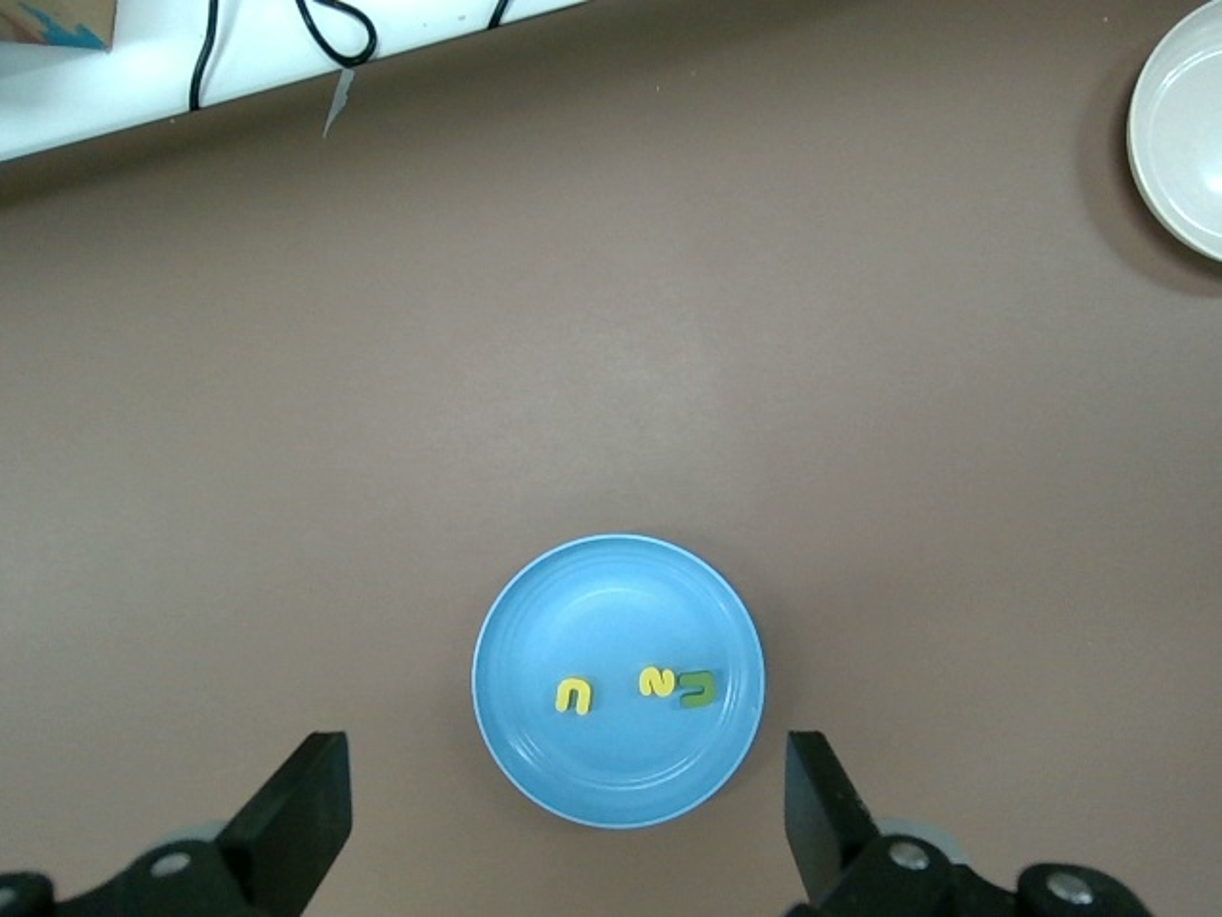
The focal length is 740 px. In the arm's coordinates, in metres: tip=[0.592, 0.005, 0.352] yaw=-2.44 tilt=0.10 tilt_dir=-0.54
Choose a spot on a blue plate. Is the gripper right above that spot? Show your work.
Blue plate: at (613, 600)
Where the gripper would land: (620, 561)
Offset right in the image ≈ -0.005 m
Offset up in the image ≈ -0.028 m
Image right, in the arm's axes = (cos(yaw), sin(yaw)) = (cos(-2.44), sin(-2.44)) = (-0.764, -0.645)
Image up, in the arm's axes = (-sin(yaw), cos(yaw)) = (0.645, -0.764)
Move = offset right · image right + offset up · image up = -0.005 · (-0.764, -0.645) + (-0.028) · (0.645, -0.764) = (-0.014, 0.025) m
Goal = tip + move = (0.592, 0.005) + (-0.014, 0.025) = (0.578, 0.030) m
Length of the move = √((-0.014)² + 0.025²) = 0.029 m
Lined up (within 0.02 m)? 0.029 ≥ 0.02, so no
